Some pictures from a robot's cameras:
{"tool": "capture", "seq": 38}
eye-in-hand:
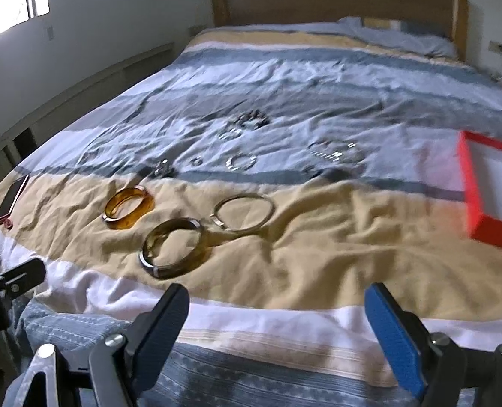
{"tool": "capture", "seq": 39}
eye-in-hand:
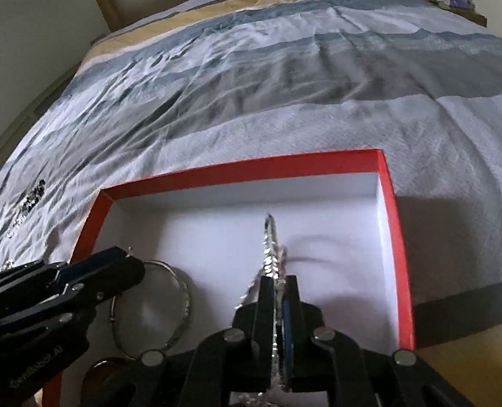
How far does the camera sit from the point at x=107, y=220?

About 0.190 metres from the camera.

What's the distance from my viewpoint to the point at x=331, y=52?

Looks like 0.313 metres.

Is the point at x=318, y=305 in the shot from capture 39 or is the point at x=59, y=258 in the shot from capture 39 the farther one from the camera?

The point at x=59, y=258 in the shot from capture 39.

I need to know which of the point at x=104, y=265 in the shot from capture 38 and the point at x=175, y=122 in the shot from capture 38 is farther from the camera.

The point at x=175, y=122 in the shot from capture 38 is more distant.

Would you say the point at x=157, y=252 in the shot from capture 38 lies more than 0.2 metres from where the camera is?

Yes

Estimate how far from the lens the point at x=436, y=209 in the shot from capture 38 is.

It's 0.254 metres away.

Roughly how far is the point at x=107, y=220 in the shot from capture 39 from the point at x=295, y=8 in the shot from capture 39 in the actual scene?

That's roughly 0.832 metres.

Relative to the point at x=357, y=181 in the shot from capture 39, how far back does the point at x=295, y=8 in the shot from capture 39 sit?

By about 0.526 metres.

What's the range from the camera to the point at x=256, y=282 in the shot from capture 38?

That's 0.215 metres.

